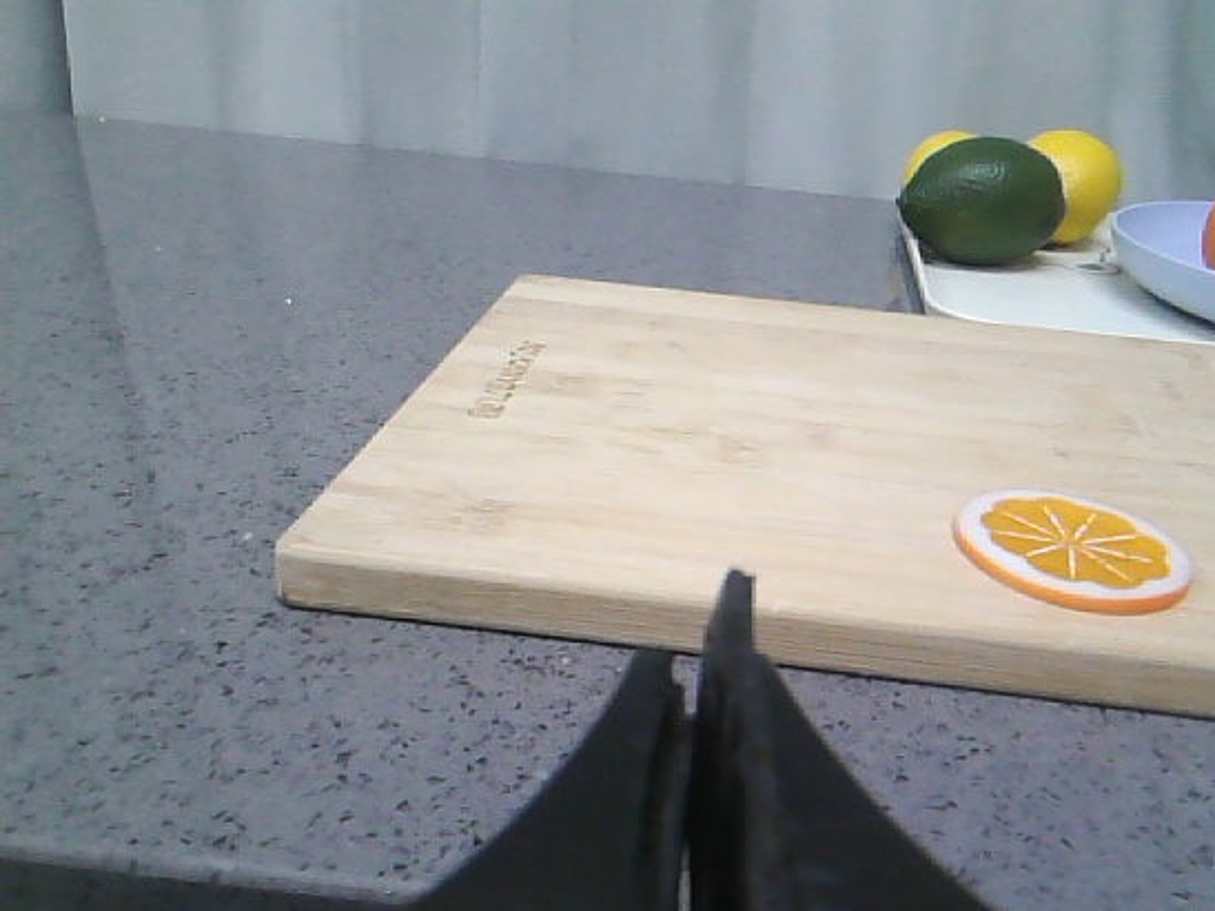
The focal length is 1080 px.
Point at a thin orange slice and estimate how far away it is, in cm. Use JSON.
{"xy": [1071, 553], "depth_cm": 27.6}
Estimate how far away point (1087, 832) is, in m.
0.215
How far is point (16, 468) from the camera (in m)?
0.313
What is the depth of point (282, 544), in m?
0.256
